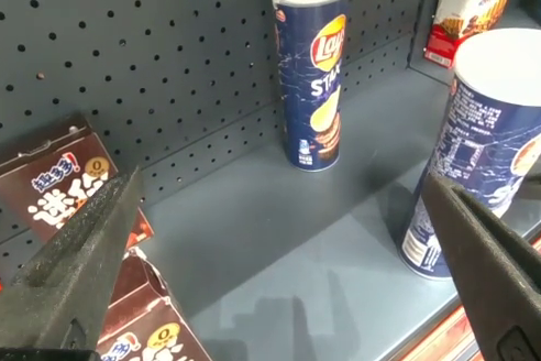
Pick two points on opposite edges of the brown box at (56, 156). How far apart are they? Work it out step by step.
Actual span ≈ 9.3 cm
Edge pixels: (9, 204), (89, 125)
Span in pixels = √((89 - 9)² + (204 - 125)²) = 112 px
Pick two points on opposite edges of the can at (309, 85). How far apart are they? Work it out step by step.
Actual span ≈ 5.9 cm
Edge pixels: (282, 85), (340, 85)
Span in pixels = 340 - 282 = 58 px
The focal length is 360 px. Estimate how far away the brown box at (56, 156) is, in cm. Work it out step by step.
Distance from the camera = focal length · actual span / span in pixels = 360 · 9.3 / 112 = 29.9 cm
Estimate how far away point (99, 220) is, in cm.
9.8
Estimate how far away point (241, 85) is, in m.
0.414
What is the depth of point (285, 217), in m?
0.409
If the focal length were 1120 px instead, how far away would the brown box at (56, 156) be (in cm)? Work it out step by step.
Distance from the camera = focal length · actual span / span in pixels = 1120 · 9.3 / 112 = 93.0 cm
